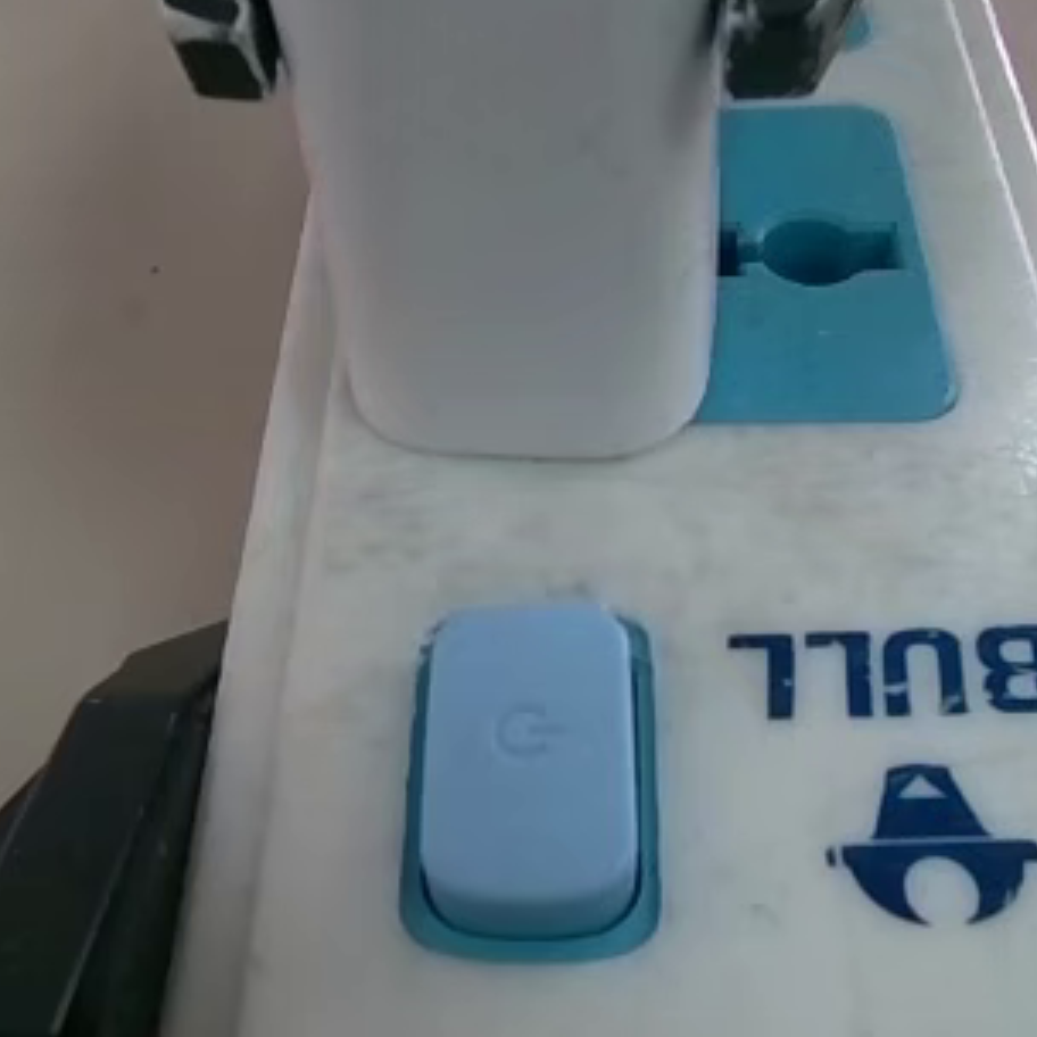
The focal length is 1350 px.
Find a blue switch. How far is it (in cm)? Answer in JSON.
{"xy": [527, 864], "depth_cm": 6.8}
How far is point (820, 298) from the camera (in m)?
0.096
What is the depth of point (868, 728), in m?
0.076
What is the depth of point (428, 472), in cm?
8.7
